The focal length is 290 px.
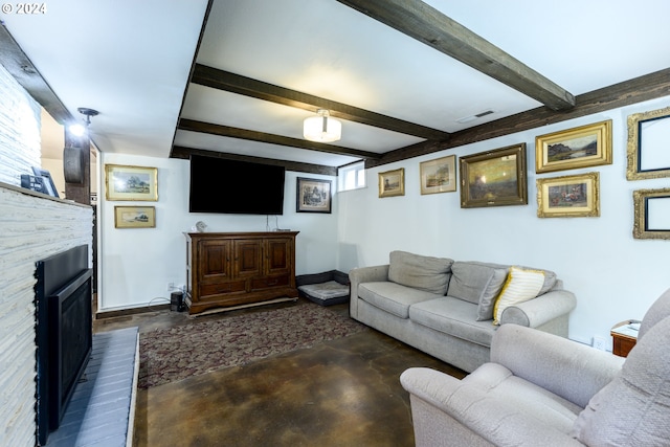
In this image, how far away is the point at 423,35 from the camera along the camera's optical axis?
1.54 m

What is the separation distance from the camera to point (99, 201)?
376 cm

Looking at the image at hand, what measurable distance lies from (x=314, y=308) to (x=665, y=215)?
364 centimetres

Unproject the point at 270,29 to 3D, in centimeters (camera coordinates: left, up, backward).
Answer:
(37, 111, -167)

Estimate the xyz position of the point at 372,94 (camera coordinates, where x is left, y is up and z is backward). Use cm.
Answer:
(-32, 111, -252)

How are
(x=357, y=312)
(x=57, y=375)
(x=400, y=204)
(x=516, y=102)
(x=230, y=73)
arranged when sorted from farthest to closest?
(x=400, y=204) > (x=357, y=312) > (x=516, y=102) > (x=230, y=73) > (x=57, y=375)

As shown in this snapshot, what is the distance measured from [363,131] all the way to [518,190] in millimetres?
1824

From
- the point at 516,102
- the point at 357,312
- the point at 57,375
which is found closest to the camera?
the point at 57,375

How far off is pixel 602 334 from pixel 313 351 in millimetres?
2505

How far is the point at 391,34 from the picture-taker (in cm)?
170

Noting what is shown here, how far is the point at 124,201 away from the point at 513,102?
185 inches

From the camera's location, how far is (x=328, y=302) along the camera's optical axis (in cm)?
434

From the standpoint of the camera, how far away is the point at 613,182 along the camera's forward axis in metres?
2.39

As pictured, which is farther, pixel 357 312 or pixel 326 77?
pixel 357 312

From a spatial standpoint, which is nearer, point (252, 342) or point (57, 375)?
point (57, 375)

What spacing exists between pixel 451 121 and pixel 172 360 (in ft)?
12.0

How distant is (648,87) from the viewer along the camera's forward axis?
2193mm

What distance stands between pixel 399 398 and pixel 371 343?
93cm

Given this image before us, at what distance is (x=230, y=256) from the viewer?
13.4 ft

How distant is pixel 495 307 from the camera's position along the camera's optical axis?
2336mm

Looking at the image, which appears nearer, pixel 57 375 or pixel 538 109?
pixel 57 375

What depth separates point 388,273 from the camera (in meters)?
3.89

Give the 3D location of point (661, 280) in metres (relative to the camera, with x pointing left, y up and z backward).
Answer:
(-2.42, -0.42, -2.16)
